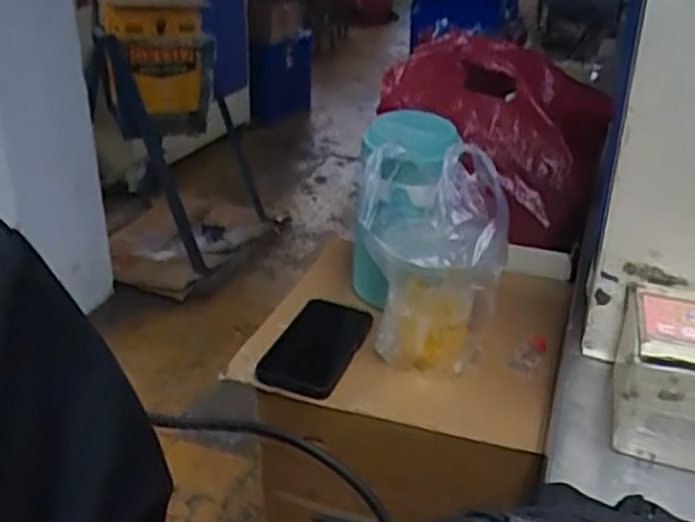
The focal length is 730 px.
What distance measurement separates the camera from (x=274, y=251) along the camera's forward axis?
255.1cm

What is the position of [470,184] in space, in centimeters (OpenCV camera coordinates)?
(11.9, -7.4, 70.7)

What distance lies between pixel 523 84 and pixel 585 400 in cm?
40.0

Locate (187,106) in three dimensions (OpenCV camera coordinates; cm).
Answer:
(-48.8, -46.9, 223.8)

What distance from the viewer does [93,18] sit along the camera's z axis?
213.2 centimetres

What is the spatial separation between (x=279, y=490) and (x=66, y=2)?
4.564 ft

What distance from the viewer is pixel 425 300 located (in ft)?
2.383

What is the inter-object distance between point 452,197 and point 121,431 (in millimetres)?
469

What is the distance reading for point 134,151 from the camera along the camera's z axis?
2.668m

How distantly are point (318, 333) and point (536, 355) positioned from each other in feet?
0.778

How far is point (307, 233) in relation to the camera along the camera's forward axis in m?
2.699

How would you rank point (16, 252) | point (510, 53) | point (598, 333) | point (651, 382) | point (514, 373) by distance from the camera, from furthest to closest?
point (510, 53), point (514, 373), point (598, 333), point (651, 382), point (16, 252)

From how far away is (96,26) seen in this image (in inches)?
82.76

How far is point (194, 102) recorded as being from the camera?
2.216 meters

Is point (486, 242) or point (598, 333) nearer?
point (598, 333)

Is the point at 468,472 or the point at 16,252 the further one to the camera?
the point at 468,472

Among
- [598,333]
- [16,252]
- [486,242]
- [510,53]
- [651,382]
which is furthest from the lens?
[510,53]

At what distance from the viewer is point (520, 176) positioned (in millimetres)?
951

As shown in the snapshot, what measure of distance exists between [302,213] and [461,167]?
2151mm

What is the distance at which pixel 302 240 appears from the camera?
2.716 m

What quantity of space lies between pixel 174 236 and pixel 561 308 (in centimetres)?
195.6

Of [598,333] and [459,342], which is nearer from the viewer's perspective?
[598,333]

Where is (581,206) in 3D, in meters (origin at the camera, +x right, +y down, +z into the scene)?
(0.290, -0.067, 0.911)
